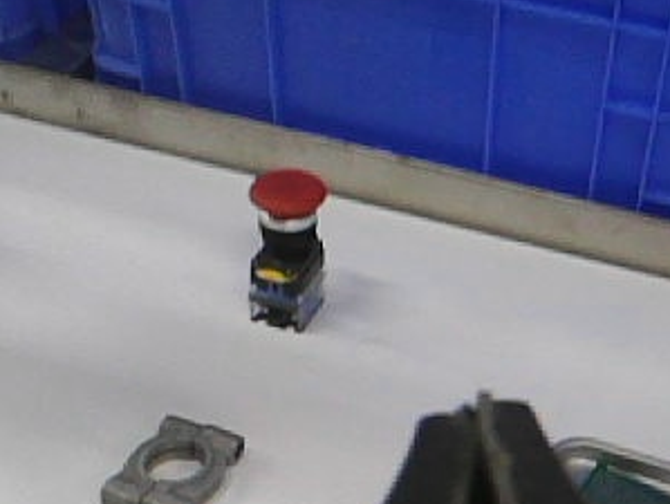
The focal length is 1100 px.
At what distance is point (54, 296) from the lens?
1.979 feet

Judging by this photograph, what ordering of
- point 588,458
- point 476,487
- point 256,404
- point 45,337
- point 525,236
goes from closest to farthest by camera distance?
1. point 476,487
2. point 588,458
3. point 256,404
4. point 45,337
5. point 525,236

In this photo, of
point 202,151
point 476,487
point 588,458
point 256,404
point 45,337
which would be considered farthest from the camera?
point 202,151

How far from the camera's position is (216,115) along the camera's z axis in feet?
2.29

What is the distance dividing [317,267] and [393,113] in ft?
0.41

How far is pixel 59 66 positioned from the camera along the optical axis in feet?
2.44

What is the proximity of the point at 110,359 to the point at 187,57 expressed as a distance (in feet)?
0.71

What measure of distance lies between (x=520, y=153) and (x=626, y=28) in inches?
4.30

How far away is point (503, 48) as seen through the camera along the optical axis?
589 millimetres

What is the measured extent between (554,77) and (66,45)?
35.0cm

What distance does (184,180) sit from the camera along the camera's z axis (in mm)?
701

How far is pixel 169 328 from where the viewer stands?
58.1 centimetres

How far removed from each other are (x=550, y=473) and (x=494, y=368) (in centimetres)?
46.7

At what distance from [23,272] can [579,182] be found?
0.31m

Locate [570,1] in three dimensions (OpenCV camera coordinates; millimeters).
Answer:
(120, -129, 553)

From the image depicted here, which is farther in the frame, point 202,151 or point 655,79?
point 202,151

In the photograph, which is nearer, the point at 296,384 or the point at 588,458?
the point at 588,458

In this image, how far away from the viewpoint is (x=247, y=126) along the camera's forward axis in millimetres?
691

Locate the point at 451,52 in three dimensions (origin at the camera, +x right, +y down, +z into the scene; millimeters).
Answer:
(64, -111, 606)

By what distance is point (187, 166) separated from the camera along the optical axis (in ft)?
2.34

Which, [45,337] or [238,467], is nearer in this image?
[238,467]

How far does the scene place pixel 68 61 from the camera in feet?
2.46

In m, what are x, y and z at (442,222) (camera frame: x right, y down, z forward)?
(0.065, -0.018, 0.666)
